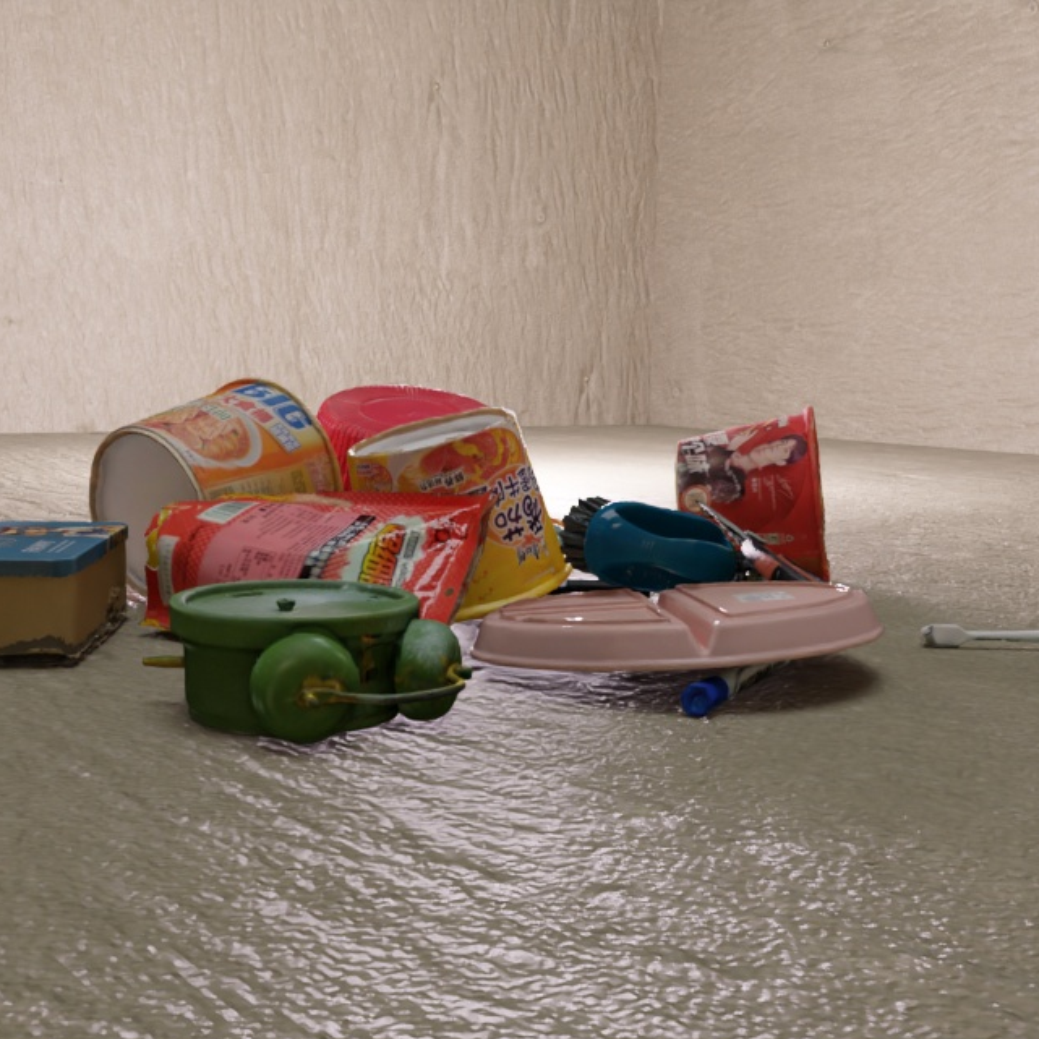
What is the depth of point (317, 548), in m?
0.82
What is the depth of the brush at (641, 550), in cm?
94.8
